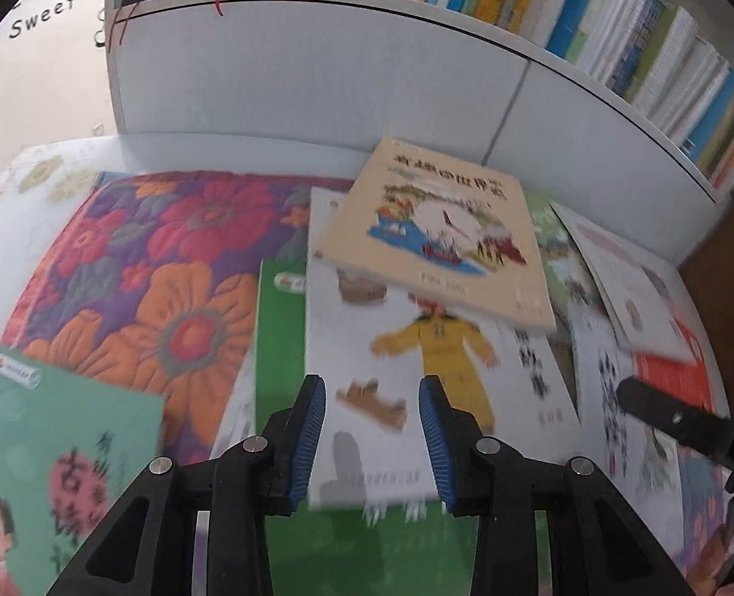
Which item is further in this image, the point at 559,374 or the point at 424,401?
the point at 559,374

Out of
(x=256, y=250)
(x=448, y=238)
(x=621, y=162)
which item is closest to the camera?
(x=256, y=250)

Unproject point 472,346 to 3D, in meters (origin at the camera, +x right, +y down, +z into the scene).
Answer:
(0.064, 0.029, 0.186)

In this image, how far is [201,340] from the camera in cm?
16.3

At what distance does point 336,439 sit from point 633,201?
522 mm

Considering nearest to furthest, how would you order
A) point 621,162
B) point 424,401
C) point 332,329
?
point 424,401
point 332,329
point 621,162

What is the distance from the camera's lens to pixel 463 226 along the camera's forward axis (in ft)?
0.818

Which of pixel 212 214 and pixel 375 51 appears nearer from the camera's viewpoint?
pixel 212 214

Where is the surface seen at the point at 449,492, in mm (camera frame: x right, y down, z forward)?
(20, 47, 65)

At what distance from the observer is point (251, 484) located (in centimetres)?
6.2

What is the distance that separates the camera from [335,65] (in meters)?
0.267

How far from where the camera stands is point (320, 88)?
0.945 feet

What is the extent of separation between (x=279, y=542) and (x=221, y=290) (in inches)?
5.69

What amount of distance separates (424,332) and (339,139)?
0.858 feet

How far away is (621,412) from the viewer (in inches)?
6.89

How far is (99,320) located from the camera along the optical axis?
15.1 centimetres

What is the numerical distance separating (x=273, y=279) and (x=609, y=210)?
480 mm

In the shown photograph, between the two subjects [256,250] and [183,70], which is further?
[183,70]

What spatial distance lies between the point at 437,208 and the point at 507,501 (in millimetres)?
238

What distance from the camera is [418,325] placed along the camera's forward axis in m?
0.187

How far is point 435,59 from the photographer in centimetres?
25.7

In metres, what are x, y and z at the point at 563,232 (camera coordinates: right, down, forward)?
(0.218, -0.074, 0.306)

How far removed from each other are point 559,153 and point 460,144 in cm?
13.4
